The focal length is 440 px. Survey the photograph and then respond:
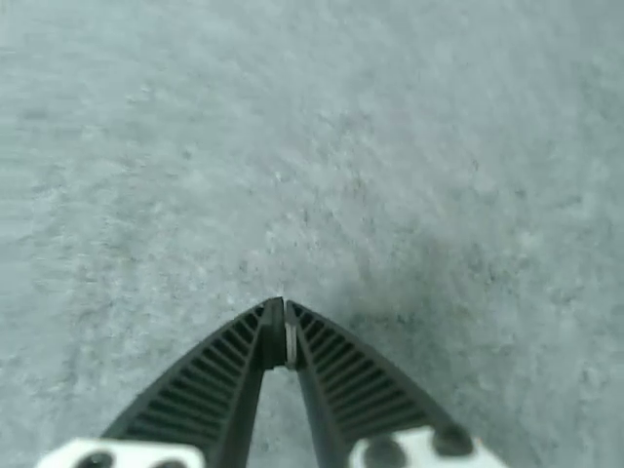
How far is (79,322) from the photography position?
217mm

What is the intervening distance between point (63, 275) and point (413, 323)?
18.0 centimetres

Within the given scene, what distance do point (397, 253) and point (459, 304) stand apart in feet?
0.13

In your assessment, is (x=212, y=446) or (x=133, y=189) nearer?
(x=212, y=446)

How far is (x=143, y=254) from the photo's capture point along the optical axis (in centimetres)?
23.4

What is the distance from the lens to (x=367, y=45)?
314 mm

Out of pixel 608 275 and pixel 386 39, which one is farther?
pixel 386 39

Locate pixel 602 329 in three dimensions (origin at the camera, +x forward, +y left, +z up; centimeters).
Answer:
(20.9, -13.8, -4.5)

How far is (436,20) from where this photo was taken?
0.33 metres

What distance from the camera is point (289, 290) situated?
0.731ft

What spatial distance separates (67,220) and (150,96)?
10.1cm

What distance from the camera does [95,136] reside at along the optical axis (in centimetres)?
27.6

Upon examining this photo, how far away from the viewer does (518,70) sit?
29.7 centimetres

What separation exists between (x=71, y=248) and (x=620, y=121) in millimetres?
332

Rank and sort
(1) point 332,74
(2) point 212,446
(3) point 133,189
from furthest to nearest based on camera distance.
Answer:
(1) point 332,74, (3) point 133,189, (2) point 212,446

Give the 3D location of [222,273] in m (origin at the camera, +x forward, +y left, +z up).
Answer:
(0.228, 0.045, -0.020)

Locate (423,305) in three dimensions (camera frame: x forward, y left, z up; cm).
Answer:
(21.7, -5.6, -3.5)

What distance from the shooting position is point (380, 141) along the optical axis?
0.27m

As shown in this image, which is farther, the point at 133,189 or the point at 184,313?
the point at 133,189

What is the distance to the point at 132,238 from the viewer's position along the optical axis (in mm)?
239

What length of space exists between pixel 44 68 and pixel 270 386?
0.27 meters

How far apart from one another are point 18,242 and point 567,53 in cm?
36.7

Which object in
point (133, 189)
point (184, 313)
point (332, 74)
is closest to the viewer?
point (184, 313)
